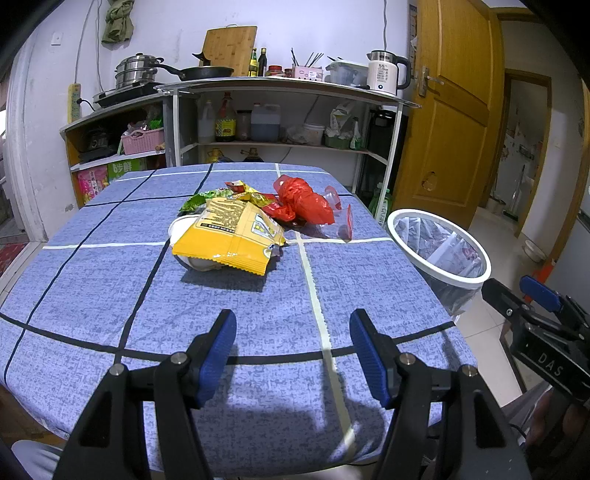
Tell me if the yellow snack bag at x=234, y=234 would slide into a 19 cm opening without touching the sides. Yes
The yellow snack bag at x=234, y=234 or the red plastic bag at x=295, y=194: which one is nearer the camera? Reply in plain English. From the camera's viewpoint, the closer of the yellow snack bag at x=234, y=234 and the red plastic bag at x=295, y=194 is the yellow snack bag.
